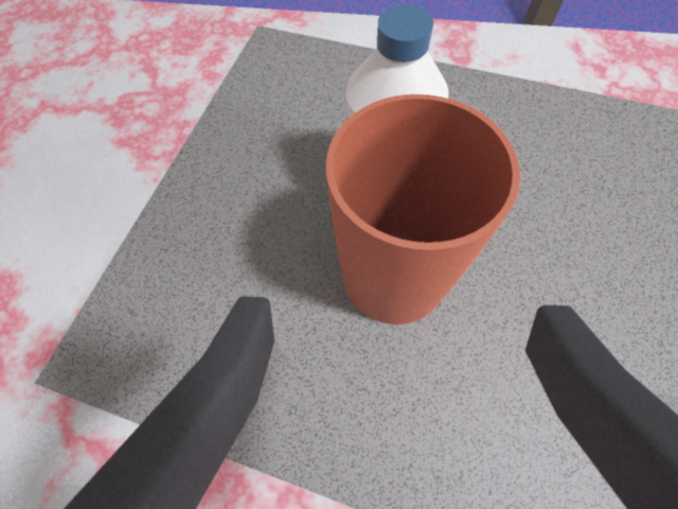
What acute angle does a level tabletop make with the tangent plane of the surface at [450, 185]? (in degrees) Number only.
88
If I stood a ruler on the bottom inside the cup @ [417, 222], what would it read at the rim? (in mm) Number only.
135
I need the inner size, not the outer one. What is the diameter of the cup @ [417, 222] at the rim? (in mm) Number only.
85
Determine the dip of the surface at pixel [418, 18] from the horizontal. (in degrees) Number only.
0
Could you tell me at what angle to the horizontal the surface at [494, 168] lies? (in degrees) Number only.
89
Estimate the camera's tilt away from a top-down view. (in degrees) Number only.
26
